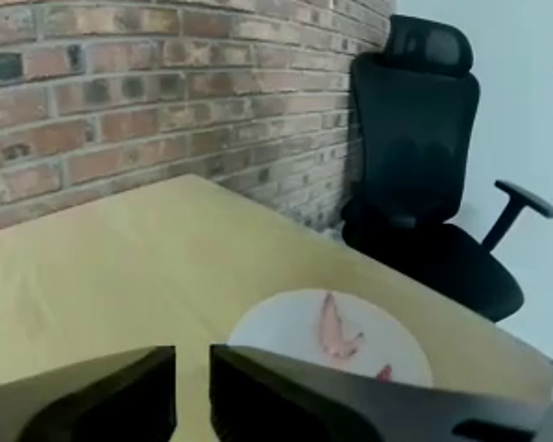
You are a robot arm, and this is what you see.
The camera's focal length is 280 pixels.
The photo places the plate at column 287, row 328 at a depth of 23.4 cm.
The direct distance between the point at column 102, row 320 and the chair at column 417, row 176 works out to 106.8 cm.
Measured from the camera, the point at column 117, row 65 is 36.0 cm away.
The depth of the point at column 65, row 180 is 36.4 cm.
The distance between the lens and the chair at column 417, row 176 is 101.3 cm.
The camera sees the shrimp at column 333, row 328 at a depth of 23.7 cm.
